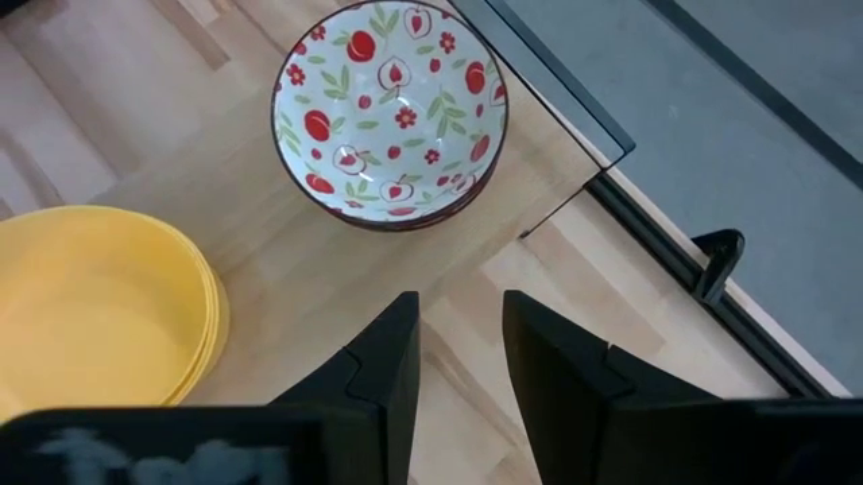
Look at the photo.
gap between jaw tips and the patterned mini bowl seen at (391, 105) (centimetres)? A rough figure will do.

19 centimetres

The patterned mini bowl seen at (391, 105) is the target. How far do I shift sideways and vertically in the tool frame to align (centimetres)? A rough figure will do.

Left by 3 centimetres / up by 4 centimetres

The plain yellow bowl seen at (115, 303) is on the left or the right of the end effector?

Left

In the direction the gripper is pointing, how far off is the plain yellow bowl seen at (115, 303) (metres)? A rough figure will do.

0.13 metres

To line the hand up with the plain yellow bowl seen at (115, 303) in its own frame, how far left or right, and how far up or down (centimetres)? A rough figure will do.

Left by 20 centimetres / down by 7 centimetres

